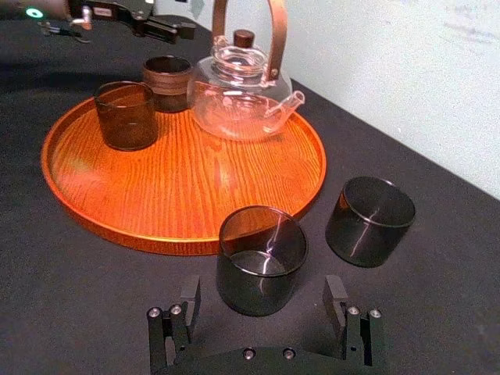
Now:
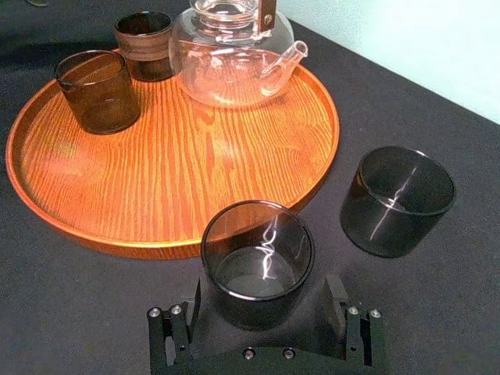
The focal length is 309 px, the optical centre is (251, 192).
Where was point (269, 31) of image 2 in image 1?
[274, 82]
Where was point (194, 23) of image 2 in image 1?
[213, 68]
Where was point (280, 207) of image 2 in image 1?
[284, 214]
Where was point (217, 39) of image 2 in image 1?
[230, 83]
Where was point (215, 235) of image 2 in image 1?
[227, 231]
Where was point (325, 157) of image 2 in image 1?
[314, 185]
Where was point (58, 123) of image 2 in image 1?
[84, 138]
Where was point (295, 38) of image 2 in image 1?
[294, 90]
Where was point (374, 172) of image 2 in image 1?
[354, 197]
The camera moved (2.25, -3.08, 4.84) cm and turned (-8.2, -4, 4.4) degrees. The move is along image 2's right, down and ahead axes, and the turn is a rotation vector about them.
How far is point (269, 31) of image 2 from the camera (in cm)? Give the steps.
Same point in image 1: (274, 82)
Lens distortion: small
Corrected for the turn = (274, 82) rotated by (8.2, 4, -4.4) degrees = (287, 26)
Disparity in x = 287 - 269 = 18 px
Pixels from centre = 287 - 251 = 36 px
Depth = (focal length · move right - pixels from centre · move ahead) / disparity = (309 · 2.25 - 36 · 4.84) / 18 = (695.25 - 174.24) / 18 = 521.01 / 18 = 28.9 cm
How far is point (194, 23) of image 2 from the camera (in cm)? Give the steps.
Same point in image 1: (213, 68)
Lens distortion: small
Corrected for the turn = (213, 68) rotated by (8.2, 4, -4.4) degrees = (221, 17)
Disparity in x = 221 - 194 = 27 px
Pixels from centre = 221 - 251 = -30 px
Depth = (focal length · move right - pixels from centre · move ahead) / disparity = (309 · 2.25 - (-30) · 4.84) / 27 = (695.25 - (-145.2)) / 27 = 840.45 / 27 = 31.1 cm
